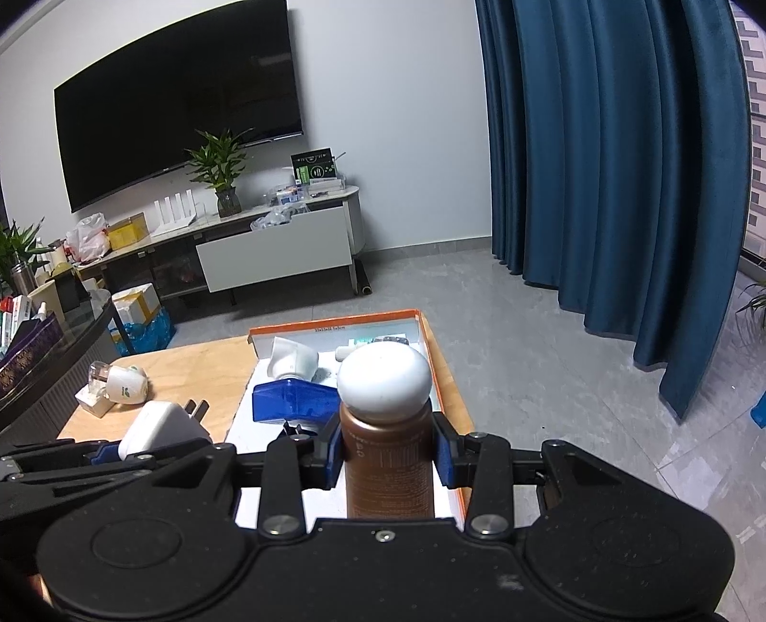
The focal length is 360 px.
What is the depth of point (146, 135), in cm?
126.7
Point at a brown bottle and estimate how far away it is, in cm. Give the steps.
Pixel: (388, 469)
Opposite edges: (342, 431), (432, 429)
Apparent span = √((432 - 342)² + (431 - 429)²) = 90 px
Physical span ≈ 3.0 cm
Depth = focal length · physical span / apparent span = 360 · 3.0 / 90 = 12.0 cm
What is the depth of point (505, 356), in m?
1.067
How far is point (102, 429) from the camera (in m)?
0.372
